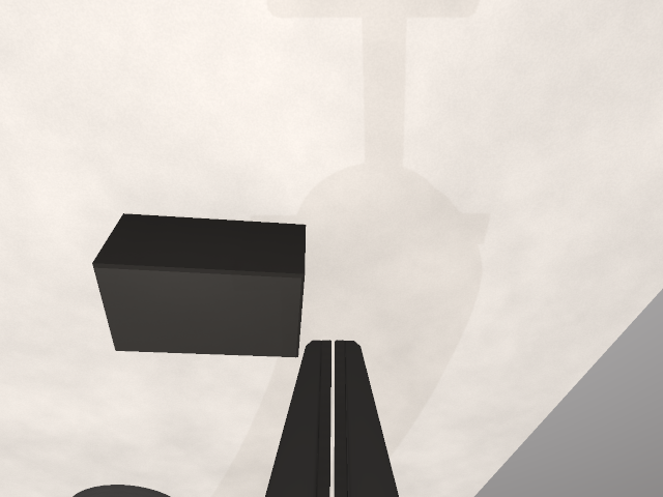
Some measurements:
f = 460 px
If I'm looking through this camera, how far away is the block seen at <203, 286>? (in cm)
17.9 cm.
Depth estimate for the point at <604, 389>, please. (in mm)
1609 mm.
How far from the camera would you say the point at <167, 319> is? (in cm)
18.9 cm.
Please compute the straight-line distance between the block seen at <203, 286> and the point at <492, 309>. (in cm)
15.1 cm.
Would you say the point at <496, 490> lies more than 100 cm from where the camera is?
Yes.
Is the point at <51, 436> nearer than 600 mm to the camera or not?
Yes.
